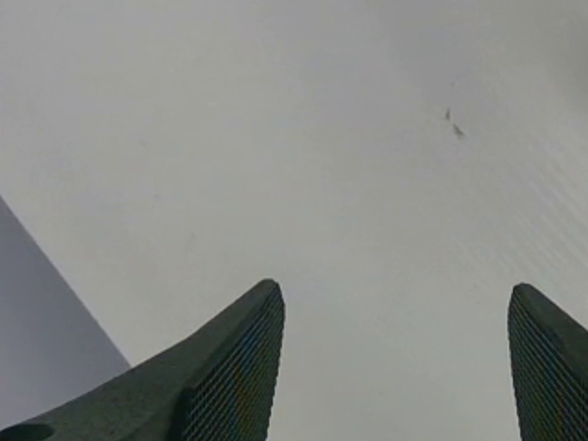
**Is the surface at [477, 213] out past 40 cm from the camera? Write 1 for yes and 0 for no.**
0

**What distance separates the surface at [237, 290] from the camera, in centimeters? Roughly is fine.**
Maybe 41 cm.

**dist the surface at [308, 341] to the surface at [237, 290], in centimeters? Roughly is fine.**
approx 5 cm

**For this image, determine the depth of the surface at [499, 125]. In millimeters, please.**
286 mm.

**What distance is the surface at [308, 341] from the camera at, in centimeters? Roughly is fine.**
The surface at [308, 341] sits about 39 cm away.

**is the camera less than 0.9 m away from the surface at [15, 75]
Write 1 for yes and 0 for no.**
1

